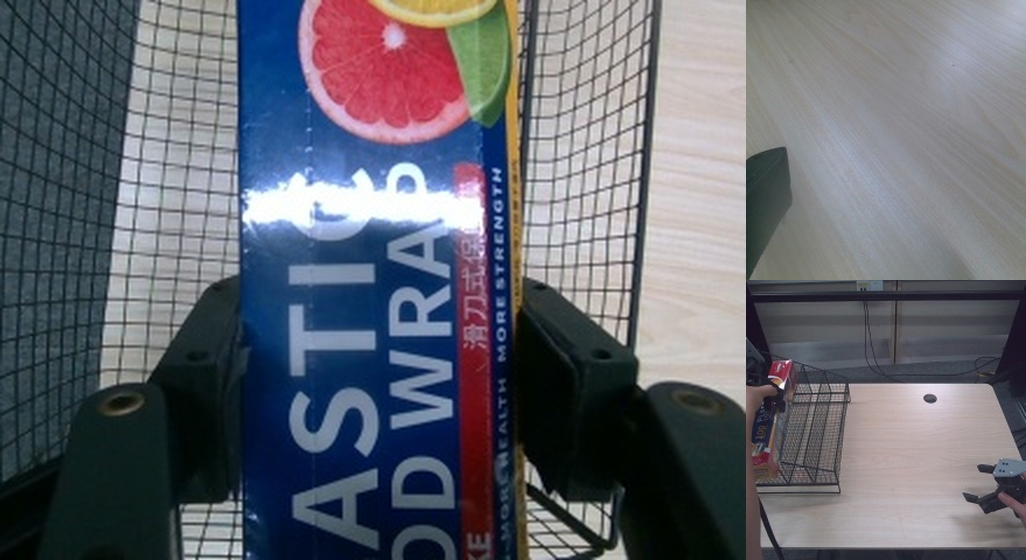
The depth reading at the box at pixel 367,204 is 8.4 cm.
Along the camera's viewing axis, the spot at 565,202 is 36.1 cm out.
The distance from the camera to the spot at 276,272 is 8.4 cm.
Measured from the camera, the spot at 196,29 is 31.2 cm away.
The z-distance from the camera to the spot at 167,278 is 30.9 cm.
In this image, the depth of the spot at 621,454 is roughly 7.5 cm.
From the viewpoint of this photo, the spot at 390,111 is 8.5 cm away.
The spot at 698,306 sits 38.1 cm from the camera.
